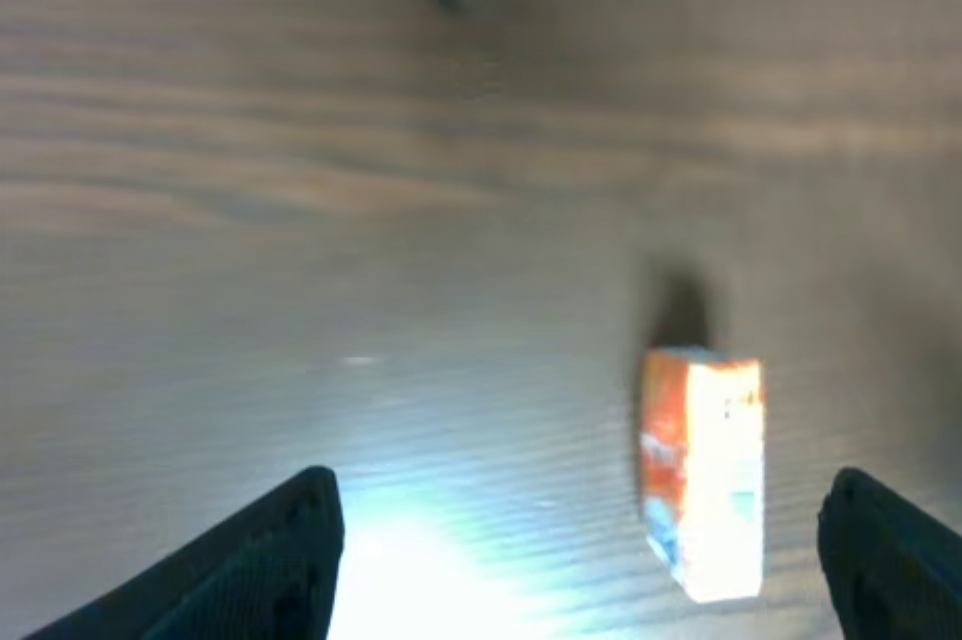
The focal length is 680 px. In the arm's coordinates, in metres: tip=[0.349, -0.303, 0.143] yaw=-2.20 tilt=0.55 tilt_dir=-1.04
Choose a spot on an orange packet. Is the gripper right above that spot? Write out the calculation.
Orange packet: at (703, 389)
Spot straight below the gripper: (473, 377)
Gap right in the picture ~ 0.062 m
Gap up in the picture ~ 0.003 m
Picture right, in the arm's axes = (cos(yaw), sin(yaw)) = (cos(-2.20), sin(-2.20)) = (-0.589, -0.808)
Picture up, in the arm's axes = (-sin(yaw), cos(yaw)) = (0.808, -0.589)
Move = gap right * picture right + gap up * picture up = 0.062 * (-0.589, -0.808) + 0.003 * (0.808, -0.589) = (-0.034, -0.052) m
Target = tip + move = (0.349, -0.303) + (-0.034, -0.052) = (0.315, -0.355) m
Distance to move = sqrt((-0.034)**2 + (-0.052)**2) = 0.062 m
Lined up (within 0.02 m)? 0.062 >= 0.02, so no
